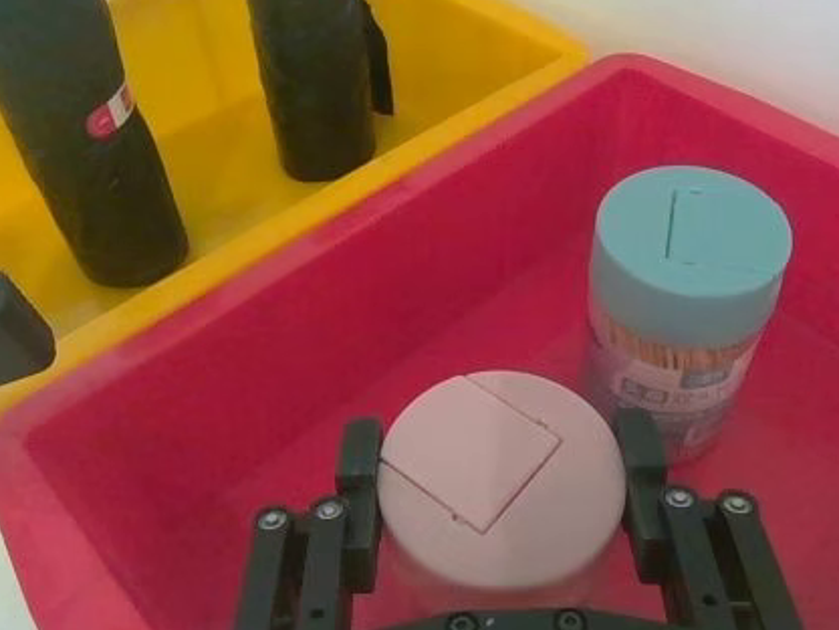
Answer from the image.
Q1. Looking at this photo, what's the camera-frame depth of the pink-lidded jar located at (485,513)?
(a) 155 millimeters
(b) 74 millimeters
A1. a

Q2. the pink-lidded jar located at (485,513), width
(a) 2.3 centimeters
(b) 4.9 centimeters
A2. b

